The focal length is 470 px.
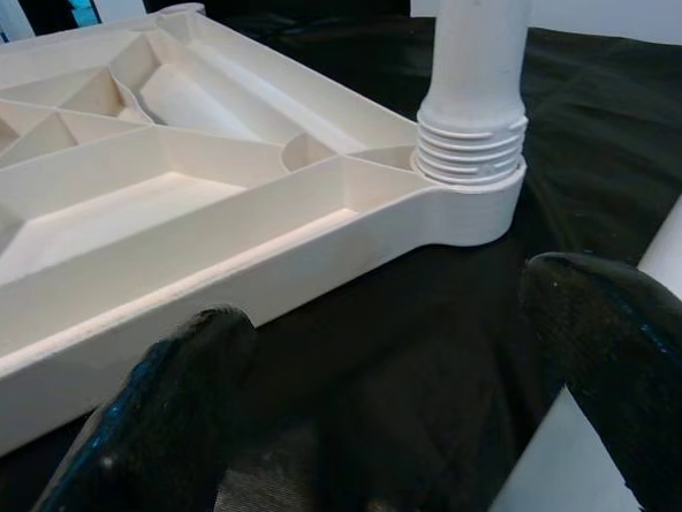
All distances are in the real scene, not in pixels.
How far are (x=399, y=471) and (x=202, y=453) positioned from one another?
100 millimetres

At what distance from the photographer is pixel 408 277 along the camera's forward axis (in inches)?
8.83

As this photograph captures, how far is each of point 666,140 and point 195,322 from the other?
1.127 ft

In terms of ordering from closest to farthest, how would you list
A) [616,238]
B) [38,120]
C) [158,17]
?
1. [616,238]
2. [38,120]
3. [158,17]

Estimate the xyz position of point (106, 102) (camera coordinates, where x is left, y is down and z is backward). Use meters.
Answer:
(0.190, -0.125, -0.375)

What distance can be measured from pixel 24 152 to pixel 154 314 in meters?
0.207

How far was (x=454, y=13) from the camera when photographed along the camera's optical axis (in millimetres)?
183

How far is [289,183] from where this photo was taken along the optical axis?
23.1cm

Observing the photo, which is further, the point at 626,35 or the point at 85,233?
the point at 626,35

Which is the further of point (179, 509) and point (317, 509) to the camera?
point (317, 509)

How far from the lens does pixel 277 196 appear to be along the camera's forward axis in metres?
0.230

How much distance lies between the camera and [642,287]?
74 mm

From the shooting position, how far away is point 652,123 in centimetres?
32.9

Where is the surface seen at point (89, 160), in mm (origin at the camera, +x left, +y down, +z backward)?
(152, -58, -281)

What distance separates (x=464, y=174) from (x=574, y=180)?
0.107 metres

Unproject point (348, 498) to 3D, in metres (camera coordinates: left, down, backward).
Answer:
(-0.002, 0.078, -0.151)

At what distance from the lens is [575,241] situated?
23.4 cm

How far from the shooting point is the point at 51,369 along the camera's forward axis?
157mm

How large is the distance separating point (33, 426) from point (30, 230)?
0.137 meters

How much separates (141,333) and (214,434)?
0.100 m

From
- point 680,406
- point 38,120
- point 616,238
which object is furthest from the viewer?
point 38,120

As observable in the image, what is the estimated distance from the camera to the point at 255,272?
0.595ft

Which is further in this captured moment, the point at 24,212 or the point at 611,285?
the point at 24,212
